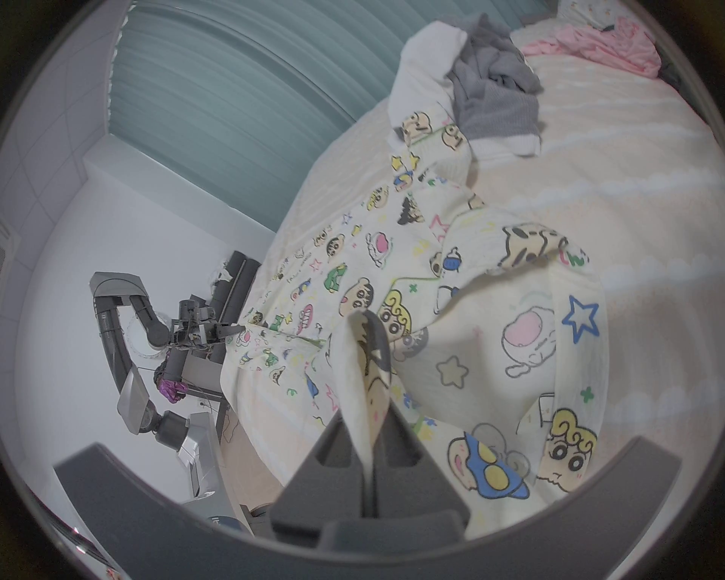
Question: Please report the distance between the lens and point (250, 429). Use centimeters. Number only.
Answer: 29.5

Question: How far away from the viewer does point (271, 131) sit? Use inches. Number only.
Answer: 46.6

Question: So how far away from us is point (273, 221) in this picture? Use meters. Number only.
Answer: 2.110

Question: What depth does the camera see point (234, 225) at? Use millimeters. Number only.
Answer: 1897

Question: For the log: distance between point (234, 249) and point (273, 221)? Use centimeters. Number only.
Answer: 54.9

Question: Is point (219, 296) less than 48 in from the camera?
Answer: nope

